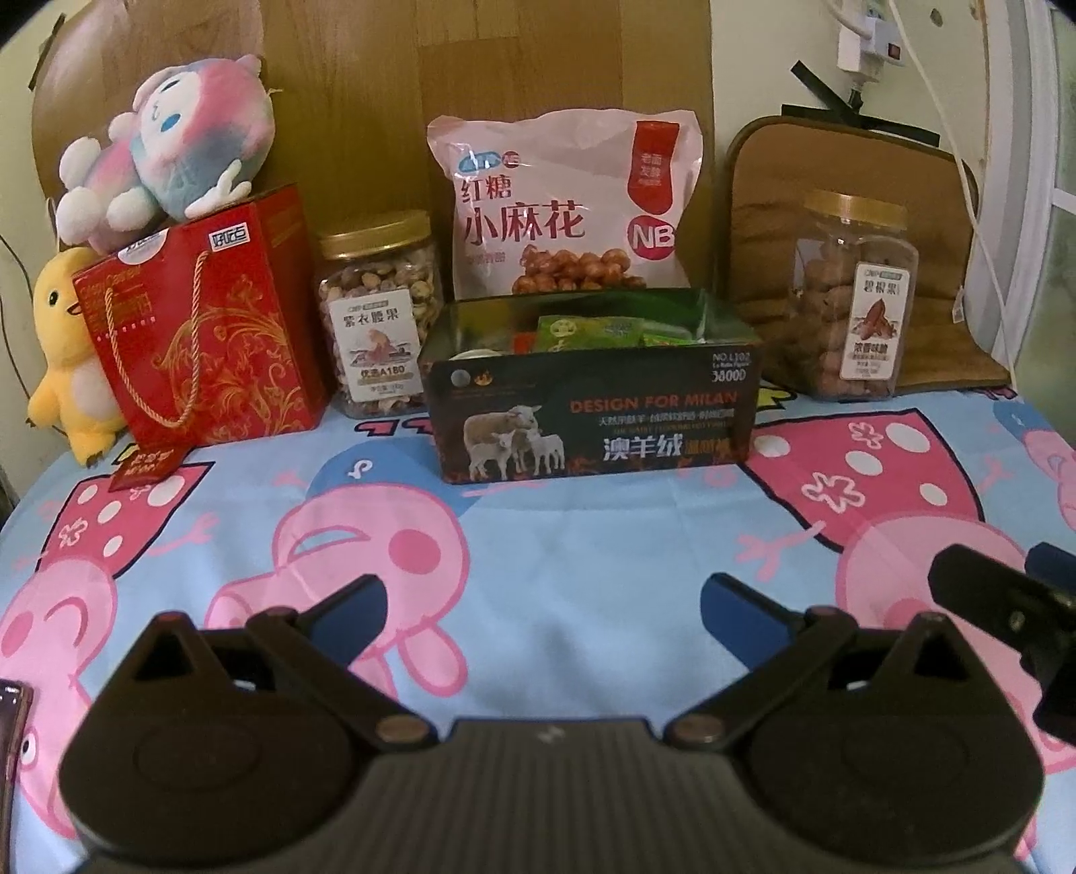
The dark box located at x=640, y=408 is roughly 19.5cm across.
The straight-line distance between the dark box located at x=640, y=408 and the pink snack pouch located at x=569, y=198 is 19.4cm.
